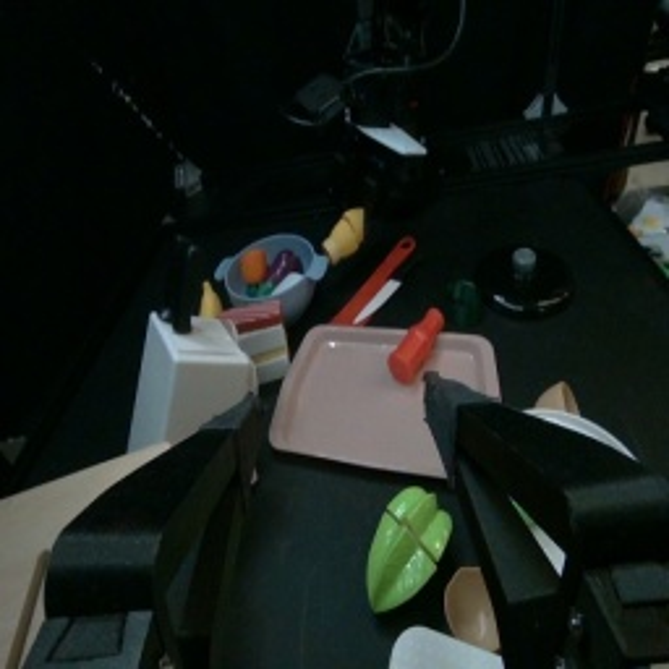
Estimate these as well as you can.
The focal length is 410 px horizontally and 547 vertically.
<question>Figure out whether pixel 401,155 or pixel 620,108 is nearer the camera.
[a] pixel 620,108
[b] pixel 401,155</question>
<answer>b</answer>
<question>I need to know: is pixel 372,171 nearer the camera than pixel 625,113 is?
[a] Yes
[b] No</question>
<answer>a</answer>
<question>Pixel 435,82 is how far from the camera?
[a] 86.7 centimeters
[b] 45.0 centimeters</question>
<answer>a</answer>
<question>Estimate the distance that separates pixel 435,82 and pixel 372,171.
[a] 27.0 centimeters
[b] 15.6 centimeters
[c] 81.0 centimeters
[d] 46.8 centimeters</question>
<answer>d</answer>
